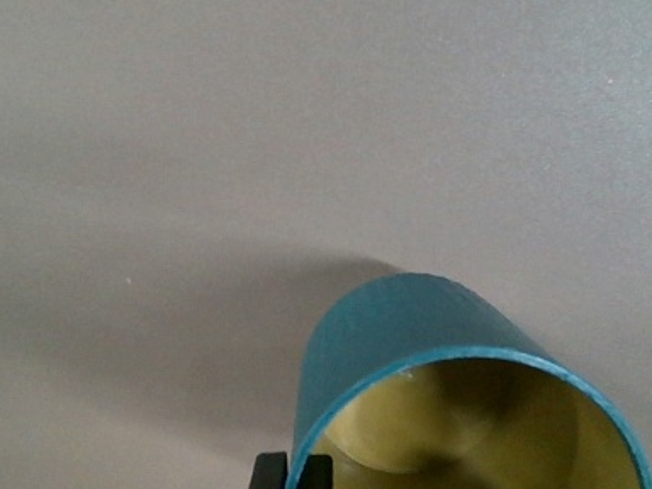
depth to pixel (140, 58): 9.9 inches.
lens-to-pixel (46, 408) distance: 11.1 inches.
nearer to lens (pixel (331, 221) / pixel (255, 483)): Pixel (255, 483).
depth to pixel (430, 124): 9.8 inches.
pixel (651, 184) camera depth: 9.8 inches.
